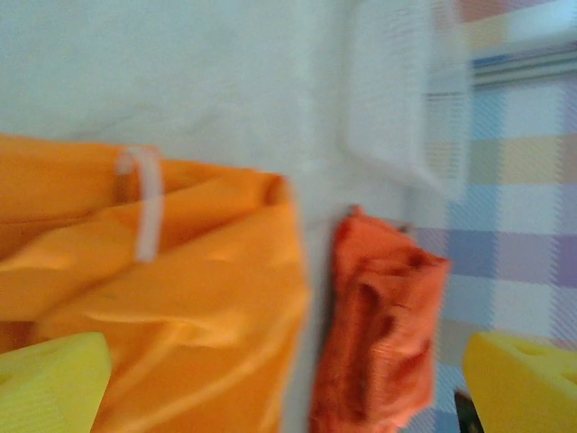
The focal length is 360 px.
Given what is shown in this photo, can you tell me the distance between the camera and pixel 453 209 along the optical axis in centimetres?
69.9

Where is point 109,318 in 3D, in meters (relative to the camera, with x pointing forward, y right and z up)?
(0.152, -0.075, -0.044)

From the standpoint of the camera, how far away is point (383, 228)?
0.489 meters

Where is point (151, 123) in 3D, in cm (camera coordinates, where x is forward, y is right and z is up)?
(22.5, -8.4, 6.0)

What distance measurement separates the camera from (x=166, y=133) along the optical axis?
0.235m

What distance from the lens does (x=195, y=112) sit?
25.4 centimetres

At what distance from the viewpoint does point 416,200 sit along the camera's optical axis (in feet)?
2.422

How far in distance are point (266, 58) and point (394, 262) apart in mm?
327

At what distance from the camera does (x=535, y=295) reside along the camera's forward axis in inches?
24.18

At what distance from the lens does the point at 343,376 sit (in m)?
0.400

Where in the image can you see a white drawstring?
(149,203)

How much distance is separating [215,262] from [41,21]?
0.146 meters

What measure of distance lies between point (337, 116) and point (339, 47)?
86mm

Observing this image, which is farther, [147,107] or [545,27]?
[545,27]

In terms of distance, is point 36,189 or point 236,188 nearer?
point 36,189

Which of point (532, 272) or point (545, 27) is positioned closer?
point (545, 27)

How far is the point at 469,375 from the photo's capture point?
0.091m

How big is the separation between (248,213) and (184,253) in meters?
0.050
